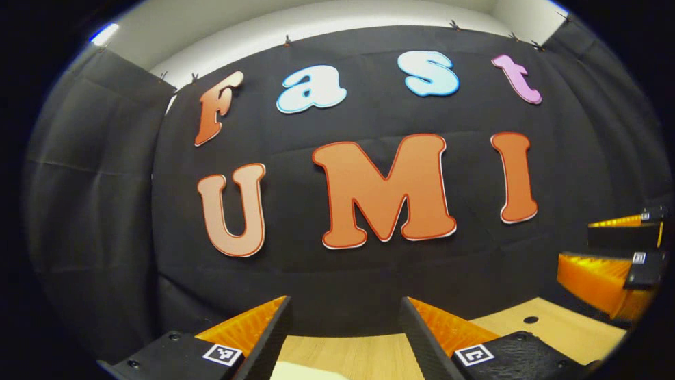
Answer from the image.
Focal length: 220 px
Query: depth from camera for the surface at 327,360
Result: Around 0.472 meters
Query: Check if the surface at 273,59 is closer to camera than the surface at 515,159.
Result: No
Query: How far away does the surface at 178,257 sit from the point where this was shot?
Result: Around 0.666 meters
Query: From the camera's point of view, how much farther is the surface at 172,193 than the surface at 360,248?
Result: Around 0.132 meters
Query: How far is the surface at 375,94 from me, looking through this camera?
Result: Around 0.623 meters
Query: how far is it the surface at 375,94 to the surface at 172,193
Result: Around 0.862 meters
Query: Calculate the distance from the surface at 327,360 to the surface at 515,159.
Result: Around 0.928 meters
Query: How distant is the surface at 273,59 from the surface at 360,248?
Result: Around 0.906 meters
